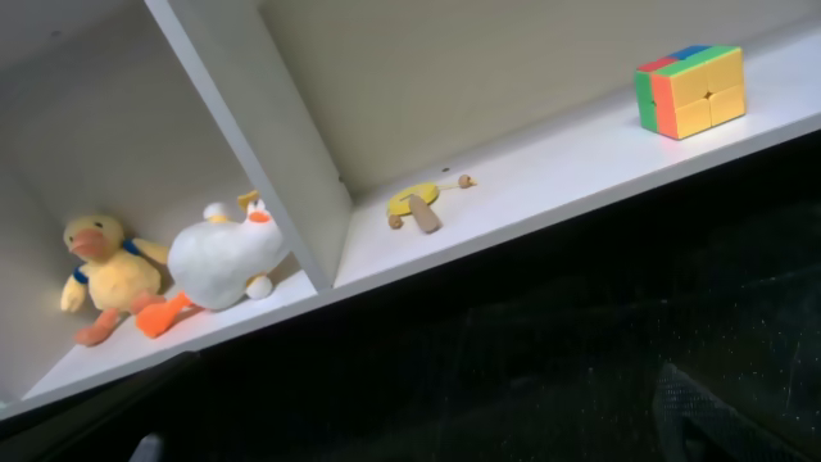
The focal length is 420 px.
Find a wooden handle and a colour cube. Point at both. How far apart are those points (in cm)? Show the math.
Wooden handle: at (429, 222), depth ≈ 34.8 cm
Colour cube: at (690, 98), depth ≈ 30.0 cm
Offset in the image plane ≈ 20.6 cm
Depth offset = 34.8 - 30.0 = 4.8 cm
Total distance = √(offset in the image plane² + depth offset²) = √(20.6² + 4.8²) = 21.2 cm
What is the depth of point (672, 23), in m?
0.44
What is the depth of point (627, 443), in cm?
23.2
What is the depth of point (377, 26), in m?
0.42
